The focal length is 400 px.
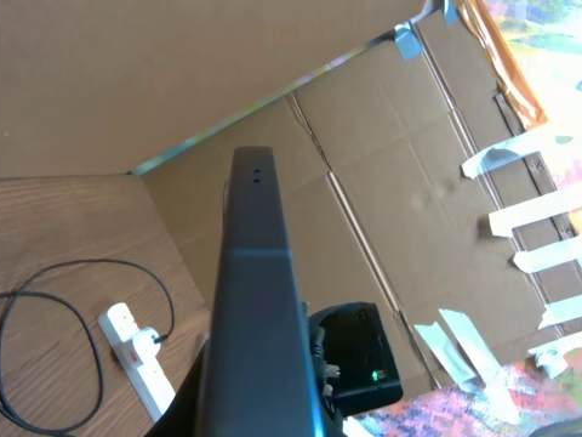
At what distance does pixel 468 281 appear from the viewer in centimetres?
95.7

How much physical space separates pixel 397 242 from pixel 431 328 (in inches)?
8.85

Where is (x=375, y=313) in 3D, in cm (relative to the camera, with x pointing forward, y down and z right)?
(27.3, 6.5, 5.6)

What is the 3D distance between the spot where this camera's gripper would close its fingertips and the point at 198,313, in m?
0.911

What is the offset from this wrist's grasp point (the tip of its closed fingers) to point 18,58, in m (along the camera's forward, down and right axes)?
(0.248, -0.183, -0.244)

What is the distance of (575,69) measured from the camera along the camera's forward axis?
88.0cm

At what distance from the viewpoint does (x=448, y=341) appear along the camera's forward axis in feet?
3.205

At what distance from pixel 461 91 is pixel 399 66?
146mm

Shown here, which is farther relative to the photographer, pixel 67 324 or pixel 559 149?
pixel 559 149

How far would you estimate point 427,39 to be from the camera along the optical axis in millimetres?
899

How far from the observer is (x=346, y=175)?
0.951m

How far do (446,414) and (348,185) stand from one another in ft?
2.045

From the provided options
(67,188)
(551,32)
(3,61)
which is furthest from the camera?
(551,32)

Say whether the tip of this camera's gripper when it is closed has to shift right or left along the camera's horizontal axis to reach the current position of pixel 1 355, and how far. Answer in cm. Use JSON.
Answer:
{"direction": "left", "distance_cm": 33.8}

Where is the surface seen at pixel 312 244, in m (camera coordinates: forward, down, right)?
(0.979, 0.064, 0.050)

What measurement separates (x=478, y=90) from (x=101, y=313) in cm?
89.3

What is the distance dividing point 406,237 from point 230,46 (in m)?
0.607

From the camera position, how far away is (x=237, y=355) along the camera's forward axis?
6.4 centimetres

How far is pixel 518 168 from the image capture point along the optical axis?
0.917 meters

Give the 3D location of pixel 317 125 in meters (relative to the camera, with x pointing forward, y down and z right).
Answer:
(0.943, -0.219, 0.060)

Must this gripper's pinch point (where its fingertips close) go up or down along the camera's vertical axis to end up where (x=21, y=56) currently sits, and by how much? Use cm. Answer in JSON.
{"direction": "up", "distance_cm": 18.5}

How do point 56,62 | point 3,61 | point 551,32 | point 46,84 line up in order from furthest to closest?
point 551,32 > point 46,84 > point 56,62 > point 3,61

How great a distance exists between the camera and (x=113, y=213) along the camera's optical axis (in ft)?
2.656

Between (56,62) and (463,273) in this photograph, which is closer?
(56,62)

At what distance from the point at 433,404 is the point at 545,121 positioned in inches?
27.97

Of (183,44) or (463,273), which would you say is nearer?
(183,44)

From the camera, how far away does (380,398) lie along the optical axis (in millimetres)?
275
